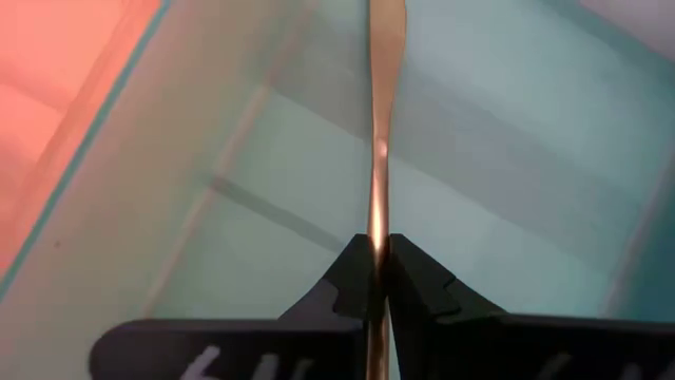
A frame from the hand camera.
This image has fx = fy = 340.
**Question:** Please tell me the depth of the slim wooden utensil near (x=382, y=126) as seen from the camera. I need it in centimetres. Roughly is fine. Leave out the unit.
**Answer:** 13

**Question:** i need the depth for the spot at (x=544, y=270)
I need it in centimetres. Roughly is fine. Leave out the unit.
**Answer:** 14

**Question:** Determine whether the spot at (x=253, y=122) is located at a distance greater than 20 centimeters from the camera.
**Answer:** no

**Question:** Find the real distance, not the image one, between the slim wooden utensil near (x=382, y=126) and the spot at (x=283, y=134). I need it in centimetres. Roughly is fine. Leave out the unit.
**Answer:** 4

**Question:** Range to the spot at (x=283, y=134)? I need it in centimetres. Roughly is fine. Leave out the unit.
**Answer:** 13

**Question:** What distance is the spot at (x=310, y=238) from the camera at? I need it in centimetres. Roughly is fine. Leave out the unit.
**Answer:** 13

